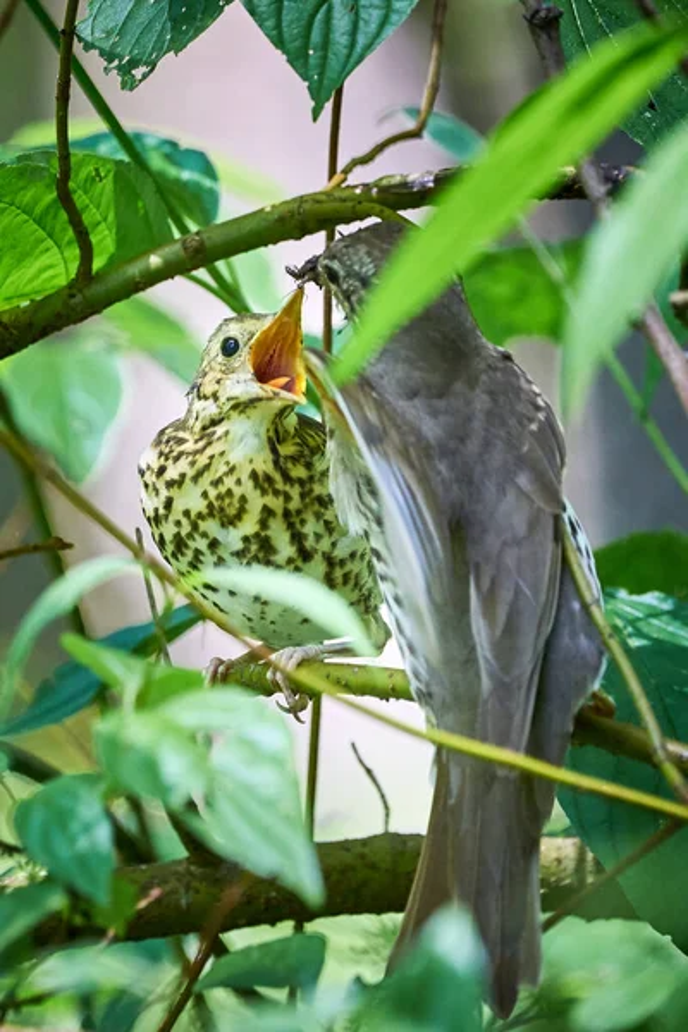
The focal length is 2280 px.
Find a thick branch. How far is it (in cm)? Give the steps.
Location: (341, 869)
Opposite edges: (42, 926), (589, 859)
Size in the image = √((589 − 42)² + (926 − 859)²) = 551 px
Actual size ≈ 17.8 cm
Depth = focal length × actual size ÷ size in the image = 2280 × 17.8 ÷ 551 = 73.7 cm
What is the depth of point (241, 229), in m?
0.660
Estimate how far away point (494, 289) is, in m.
0.859
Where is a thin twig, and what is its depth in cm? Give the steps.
Location: (331, 231)
Opposite edges: (327, 351), (341, 86)
Size in the image = √((341 − 327)² + (351 − 86)²) = 265 px
Actual size ≈ 7.9 cm
Depth = focal length × actual size ÷ size in the image = 2280 × 7.9 ÷ 265 = 68.0 cm
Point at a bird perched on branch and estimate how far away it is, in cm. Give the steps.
Location: (468, 587)
Opposite edges: (399, 229), (509, 1007)
Size in the image = √((509 − 399)² + (1007 − 229)²) = 786 px
Actual size ≈ 20.4 cm
Depth = focal length × actual size ÷ size in the image = 2280 × 20.4 ÷ 786 = 59.2 cm
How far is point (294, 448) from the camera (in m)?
0.809
